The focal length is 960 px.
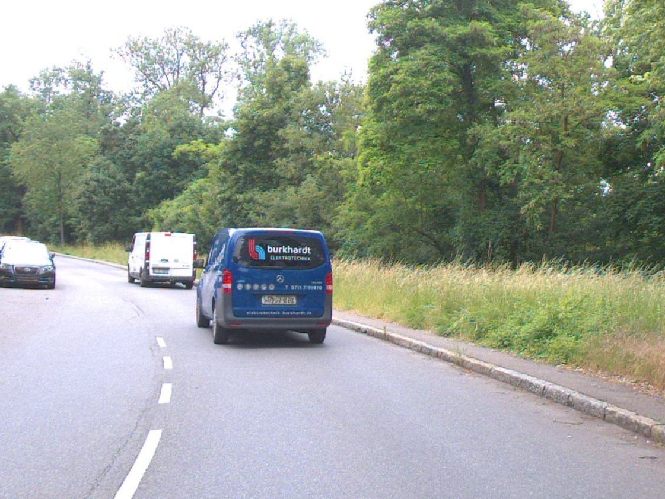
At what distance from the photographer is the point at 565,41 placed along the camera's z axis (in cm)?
2698

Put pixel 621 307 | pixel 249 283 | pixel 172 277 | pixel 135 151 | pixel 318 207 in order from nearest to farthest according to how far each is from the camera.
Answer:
pixel 621 307, pixel 249 283, pixel 172 277, pixel 318 207, pixel 135 151

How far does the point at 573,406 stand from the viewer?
9773mm

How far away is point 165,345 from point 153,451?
838cm

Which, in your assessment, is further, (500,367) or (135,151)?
(135,151)

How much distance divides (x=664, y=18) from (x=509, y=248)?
25.9 metres

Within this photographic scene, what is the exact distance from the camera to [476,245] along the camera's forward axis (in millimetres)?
30976

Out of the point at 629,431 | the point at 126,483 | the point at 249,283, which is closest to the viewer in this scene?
the point at 126,483

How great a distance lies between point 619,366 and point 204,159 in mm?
57752

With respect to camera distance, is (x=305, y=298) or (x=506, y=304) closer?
(x=305, y=298)

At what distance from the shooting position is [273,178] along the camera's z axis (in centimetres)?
4776

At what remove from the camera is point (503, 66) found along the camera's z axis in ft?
118

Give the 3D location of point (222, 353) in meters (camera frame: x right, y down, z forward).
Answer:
(-1.68, 1.53, 14.93)

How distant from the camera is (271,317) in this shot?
49.2 feet

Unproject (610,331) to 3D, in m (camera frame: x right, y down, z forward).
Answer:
(3.76, 1.05, 12.66)

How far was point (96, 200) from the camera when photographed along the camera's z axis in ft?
257

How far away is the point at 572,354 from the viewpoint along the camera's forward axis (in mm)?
12923

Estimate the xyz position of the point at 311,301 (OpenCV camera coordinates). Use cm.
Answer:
(-34, 78, 1521)

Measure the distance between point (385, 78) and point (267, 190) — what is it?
691 inches

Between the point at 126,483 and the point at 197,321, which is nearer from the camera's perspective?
the point at 126,483

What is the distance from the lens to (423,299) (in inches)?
785

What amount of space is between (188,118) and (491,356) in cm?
6801

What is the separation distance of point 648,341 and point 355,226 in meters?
25.4
